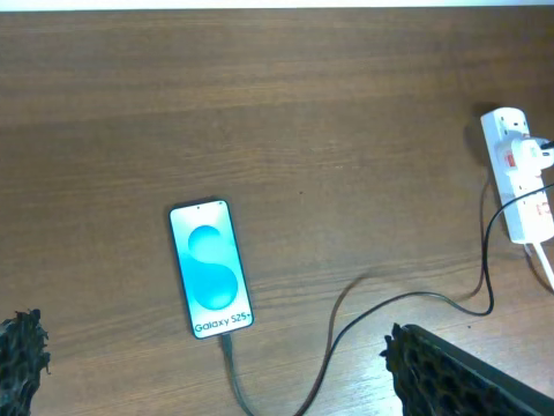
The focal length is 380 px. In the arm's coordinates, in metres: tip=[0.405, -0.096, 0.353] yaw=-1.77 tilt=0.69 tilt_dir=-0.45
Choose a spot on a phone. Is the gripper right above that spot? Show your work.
Phone: pixel (214, 281)
Going straight down, the gripper lands at: (160, 298)
Error right in the picture ≈ 0.063 m
Error up in the picture ≈ 0.021 m
Picture right, in the arm's axes = (cos(yaw), sin(yaw)) = (cos(-1.77), sin(-1.77)) = (-0.198, -0.980)
Picture up, in the arm's axes = (-sin(yaw), cos(yaw)) = (0.980, -0.198)
Move = error right · picture right + error up · picture up = 0.063 · (-0.198, -0.980) + 0.021 · (0.980, -0.198) = (0.008, -0.066) m
Goal = tip + move = (0.405, -0.096) + (0.008, -0.066) = (0.413, -0.162) m
Length of the move = √(0.008² + (-0.066)²) = 0.066 m
Lined up (within 0.02 m)? 0.066 ≥ 0.02, so no
